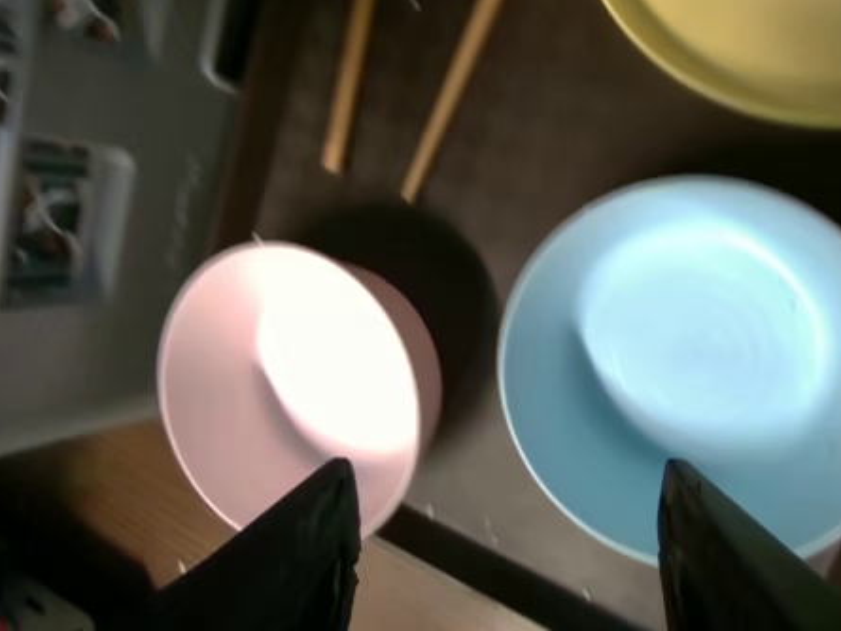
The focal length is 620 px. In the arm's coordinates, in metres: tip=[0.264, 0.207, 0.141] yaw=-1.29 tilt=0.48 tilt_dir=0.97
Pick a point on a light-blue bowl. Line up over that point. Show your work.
Light-blue bowl: at (705, 344)
Where the gripper would land: (624, 357)
Offset right in the image ≈ 0.029 m
Offset up in the image ≈ 0.007 m
Image right, in the arm's axes = (cos(yaw), sin(yaw)) = (cos(-1.29), sin(-1.29)) = (0.277, -0.961)
Image up, in the arm's axes = (-sin(yaw), cos(yaw)) = (0.961, 0.277)
Move = offset right * image right + offset up * image up = 0.029 * (0.277, -0.961) + 0.007 * (0.961, 0.277) = (0.015, -0.026) m
Goal = tip + move = (0.264, 0.207) + (0.015, -0.026) = (0.279, 0.181) m
Length of the move = sqrt(0.015^2 + (-0.026)^2) = 0.030 m
Lined up before moving (within 0.02 m)? 0.030 >= 0.02, so no
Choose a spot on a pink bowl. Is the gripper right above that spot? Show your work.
Pink bowl: at (299, 363)
Where the gripper would land: (624, 357)
Offset right in the image ≈ -0.149 m
Offset up in the image ≈ -0.012 m
Image right, in the arm's axes = (cos(yaw), sin(yaw)) = (cos(-1.29), sin(-1.29)) = (0.277, -0.961)
Image up, in the arm's axes = (-sin(yaw), cos(yaw)) = (0.961, 0.277)
Move = offset right * image right + offset up * image up = -0.149 * (0.277, -0.961) + (-0.012) * (0.961, 0.277) = (-0.053, 0.140) m
Goal = tip + move = (0.264, 0.207) + (-0.053, 0.140) = (0.211, 0.347) m
Length of the move = sqrt((-0.053)^2 + 0.140^2) = 0.150 m
Lined up (within 0.02 m)? 0.150 >= 0.02, so no
